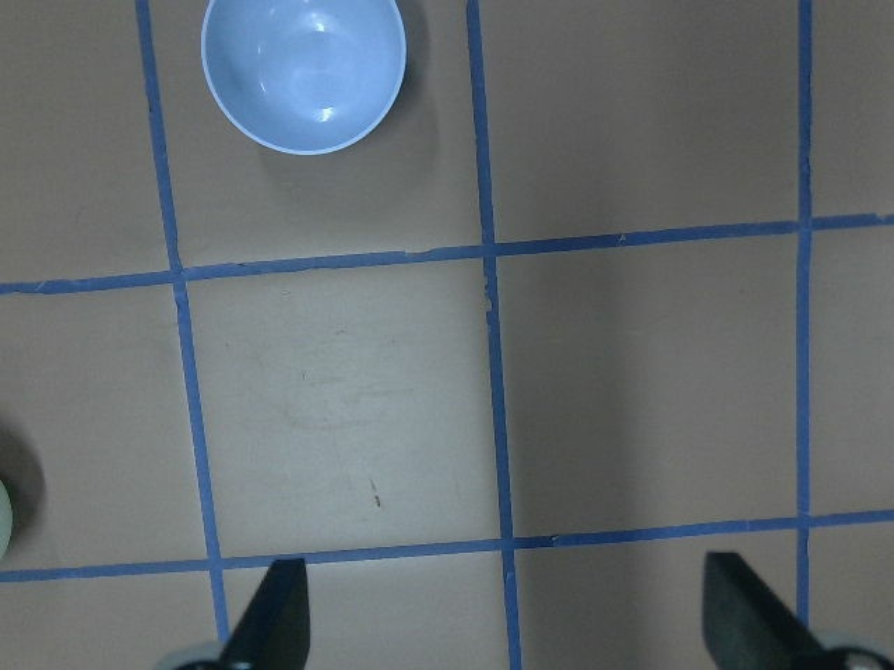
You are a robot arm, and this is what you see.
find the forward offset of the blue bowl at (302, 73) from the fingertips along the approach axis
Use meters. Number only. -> 0.337
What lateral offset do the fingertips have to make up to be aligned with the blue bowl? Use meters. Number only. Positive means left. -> 0.123
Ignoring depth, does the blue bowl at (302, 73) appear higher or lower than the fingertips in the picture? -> higher
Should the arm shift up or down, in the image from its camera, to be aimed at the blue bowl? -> up
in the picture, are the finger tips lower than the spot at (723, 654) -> no
